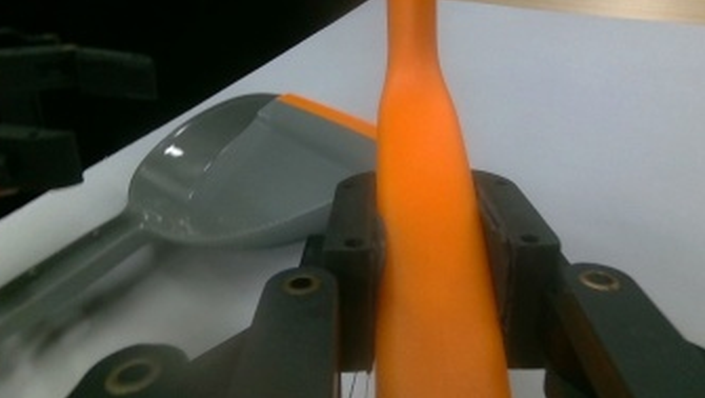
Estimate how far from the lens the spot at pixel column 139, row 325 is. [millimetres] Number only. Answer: 244
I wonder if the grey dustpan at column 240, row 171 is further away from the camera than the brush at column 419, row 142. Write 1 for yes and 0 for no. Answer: 1
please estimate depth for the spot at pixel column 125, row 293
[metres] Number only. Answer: 0.266
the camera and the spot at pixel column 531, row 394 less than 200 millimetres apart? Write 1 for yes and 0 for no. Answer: 1
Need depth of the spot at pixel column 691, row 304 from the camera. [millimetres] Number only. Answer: 159
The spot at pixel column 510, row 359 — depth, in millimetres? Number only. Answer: 79
